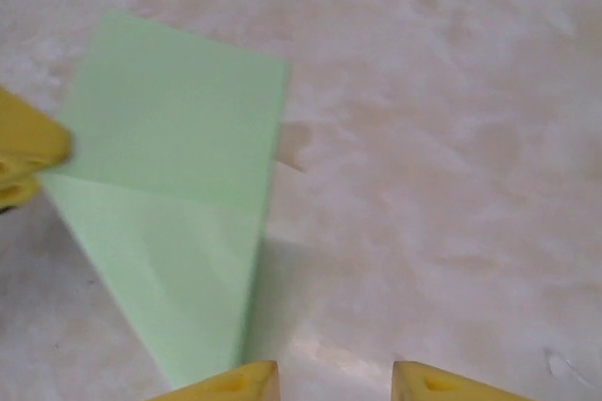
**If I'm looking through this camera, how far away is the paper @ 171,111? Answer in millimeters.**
211mm

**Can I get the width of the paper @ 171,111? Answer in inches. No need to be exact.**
4in

